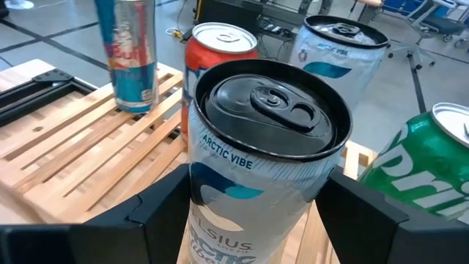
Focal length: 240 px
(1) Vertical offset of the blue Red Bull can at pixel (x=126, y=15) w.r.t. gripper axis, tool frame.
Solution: up: 3.2 in
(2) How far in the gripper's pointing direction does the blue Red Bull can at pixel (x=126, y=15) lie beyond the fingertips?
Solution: 5.7 in
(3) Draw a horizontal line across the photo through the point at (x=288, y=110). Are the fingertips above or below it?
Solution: below
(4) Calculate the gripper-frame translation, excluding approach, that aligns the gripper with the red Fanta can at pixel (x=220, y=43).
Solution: left: 0.8 in and up: 2.2 in
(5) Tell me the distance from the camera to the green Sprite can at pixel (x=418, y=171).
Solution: 6.1 in
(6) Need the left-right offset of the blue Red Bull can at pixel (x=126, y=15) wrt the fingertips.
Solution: left: 4.3 in
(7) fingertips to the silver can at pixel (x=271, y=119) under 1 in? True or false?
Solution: false
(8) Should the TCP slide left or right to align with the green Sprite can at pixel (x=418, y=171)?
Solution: right
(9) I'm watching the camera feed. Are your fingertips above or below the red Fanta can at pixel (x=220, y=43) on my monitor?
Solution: below
